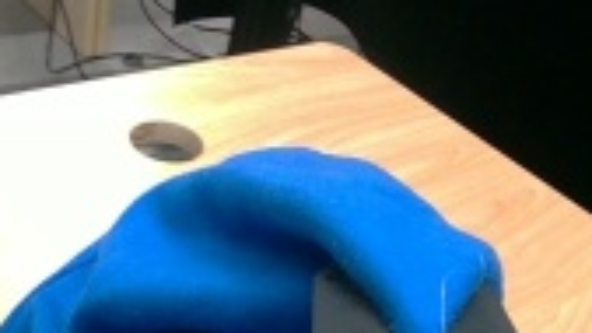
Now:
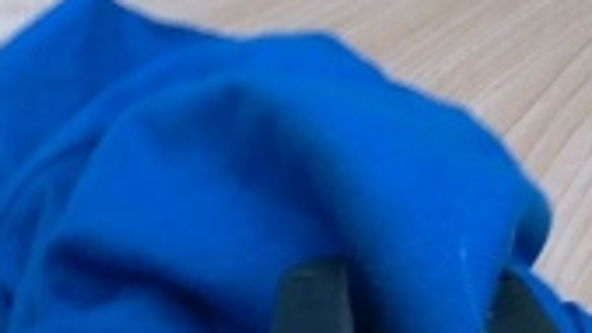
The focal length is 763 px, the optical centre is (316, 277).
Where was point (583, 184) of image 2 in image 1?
out of view
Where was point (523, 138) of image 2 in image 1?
out of view
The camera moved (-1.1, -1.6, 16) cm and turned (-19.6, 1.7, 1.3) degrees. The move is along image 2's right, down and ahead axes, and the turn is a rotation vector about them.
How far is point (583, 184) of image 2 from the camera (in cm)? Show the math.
Match in image 1: out of view, so can't triangulate
Depth by eye: about 22.1 cm
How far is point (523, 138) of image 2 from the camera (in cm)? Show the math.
Match in image 1: out of view, so can't triangulate
Depth by eye: about 22.4 cm
